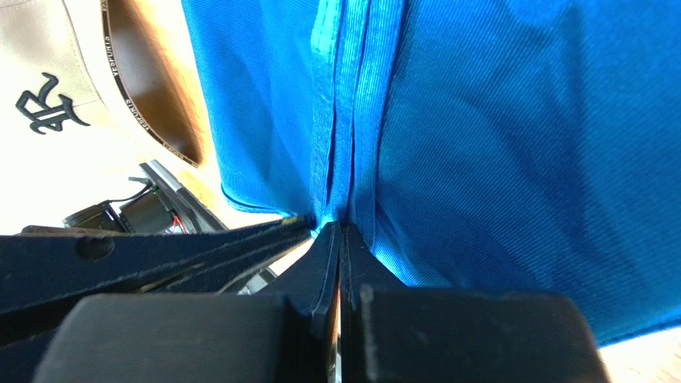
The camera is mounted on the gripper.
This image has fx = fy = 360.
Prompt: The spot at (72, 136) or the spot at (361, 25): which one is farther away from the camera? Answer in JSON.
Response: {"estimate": "spot at (72, 136)"}

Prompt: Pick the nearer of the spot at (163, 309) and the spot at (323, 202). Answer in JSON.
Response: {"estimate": "spot at (163, 309)"}

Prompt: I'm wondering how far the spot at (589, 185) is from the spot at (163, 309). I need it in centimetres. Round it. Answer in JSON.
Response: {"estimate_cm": 7}

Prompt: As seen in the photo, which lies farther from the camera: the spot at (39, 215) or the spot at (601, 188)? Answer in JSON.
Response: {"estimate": "spot at (39, 215)"}

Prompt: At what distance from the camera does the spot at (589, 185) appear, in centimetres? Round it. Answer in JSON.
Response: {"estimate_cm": 7}

